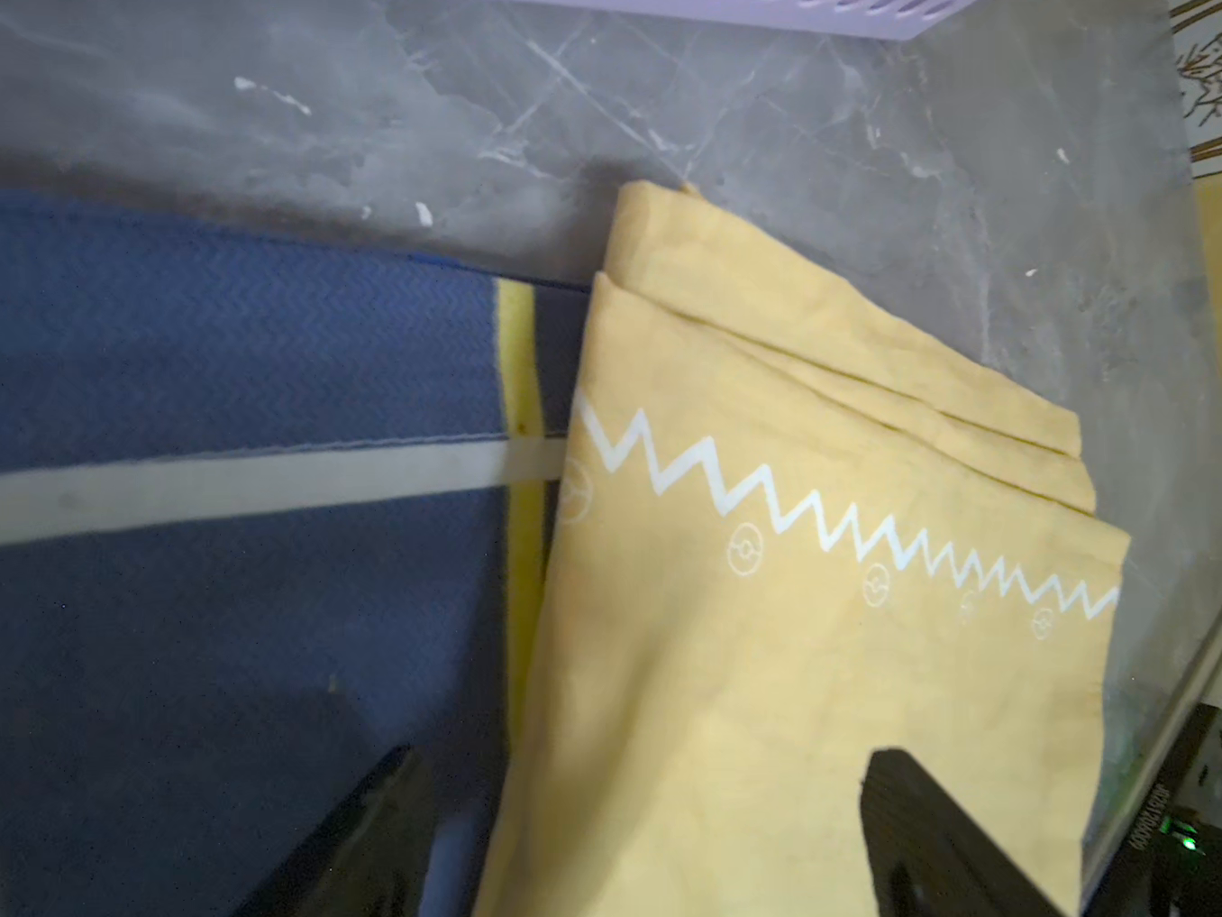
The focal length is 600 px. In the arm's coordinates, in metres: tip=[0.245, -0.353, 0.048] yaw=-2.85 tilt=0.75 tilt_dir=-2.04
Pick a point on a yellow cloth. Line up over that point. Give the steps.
Yellow cloth: at (835, 574)
Spot straight below the gripper: (590, 742)
Error right in the picture ~ 0.073 m
Error up in the picture ~ 0.021 m
Picture right, in the arm's axes = (cos(yaw), sin(yaw)) = (cos(-2.85), sin(-2.85)) = (-0.958, -0.287)
Picture up, in the arm's axes = (-sin(yaw), cos(yaw)) = (0.287, -0.958)
Move = error right * picture right + error up * picture up = 0.073 * (-0.958, -0.287) + 0.021 * (0.287, -0.958) = (-0.064, -0.041) m
New position = tip + move = (0.245, -0.353) + (-0.064, -0.041) = (0.181, -0.394) m
Length of the move = sqrt((-0.064)**2 + (-0.041)**2) = 0.076 m
Already lined up (within 0.02 m)? 0.076 >= 0.02, so no
